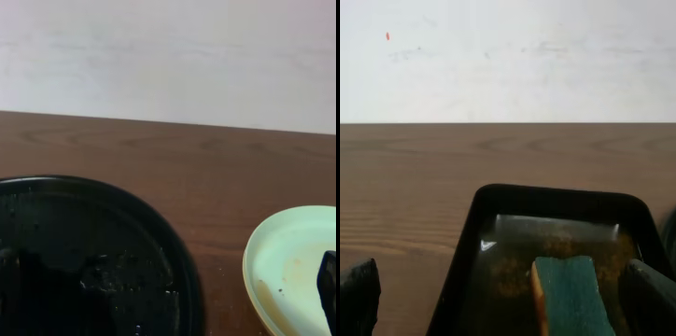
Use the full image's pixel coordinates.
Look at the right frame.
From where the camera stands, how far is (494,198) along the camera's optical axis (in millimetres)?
353

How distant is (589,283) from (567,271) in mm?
20

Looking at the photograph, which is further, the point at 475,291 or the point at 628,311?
the point at 475,291

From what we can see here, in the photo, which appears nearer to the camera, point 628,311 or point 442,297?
point 628,311

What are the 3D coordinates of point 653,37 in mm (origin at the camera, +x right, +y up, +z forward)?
(251, 224, 523)

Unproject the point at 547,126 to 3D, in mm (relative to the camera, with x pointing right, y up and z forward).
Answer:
(77, 81, 595)

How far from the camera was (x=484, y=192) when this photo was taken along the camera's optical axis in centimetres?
34.5

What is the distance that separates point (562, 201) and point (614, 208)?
0.058 metres

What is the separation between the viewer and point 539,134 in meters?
0.566

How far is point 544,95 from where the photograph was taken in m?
0.571

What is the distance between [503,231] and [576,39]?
0.360 meters

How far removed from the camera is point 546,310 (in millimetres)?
230

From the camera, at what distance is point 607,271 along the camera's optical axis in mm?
296

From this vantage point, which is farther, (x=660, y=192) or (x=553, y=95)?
(x=553, y=95)

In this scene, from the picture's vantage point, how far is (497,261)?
0.305m

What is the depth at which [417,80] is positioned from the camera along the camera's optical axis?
54.9 cm

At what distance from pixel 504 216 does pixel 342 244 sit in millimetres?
183
